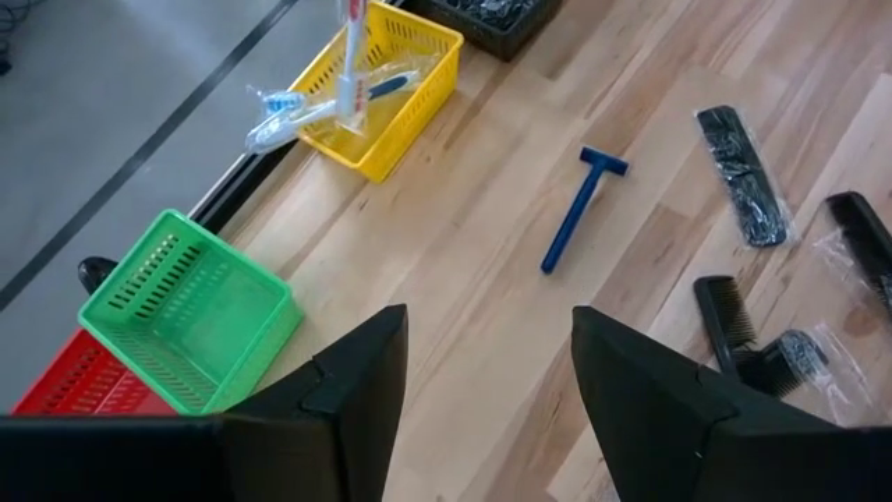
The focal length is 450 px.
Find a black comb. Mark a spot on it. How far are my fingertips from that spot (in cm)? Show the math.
Where the fingertips would meet: pixel (490, 333), depth ≈ 11.0 cm
Black comb: pixel (719, 300), depth ≈ 32.2 cm
Forward = object depth - fingertip depth = 32.2 - 11.0 = 21.2 cm
Right of the fingertips ≈ 18.5 cm
Down from the fingertips ≈ 1.4 cm
Straight-line distance = sqrt(forward^2 + right^2 + down^2) = sqrt(21.2^2 + 18.5^2 + 1.4^2) = 28.2 cm
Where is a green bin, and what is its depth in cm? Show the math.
Position in the image: (190, 313)
Edge pixels: (125, 258), (263, 373)
Apparent size = sqrt((263 - 125)^2 + (373 - 258)^2) = 180 px
Real size ≈ 15.2 cm
Distance = focal length * real size / apparent size = 450 * 15.2 / 180 = 38.0 cm
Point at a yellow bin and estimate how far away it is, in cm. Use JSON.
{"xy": [404, 34], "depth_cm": 42.7}
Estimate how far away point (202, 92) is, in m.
1.718
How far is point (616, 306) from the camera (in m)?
0.339
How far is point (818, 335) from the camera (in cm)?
30.6
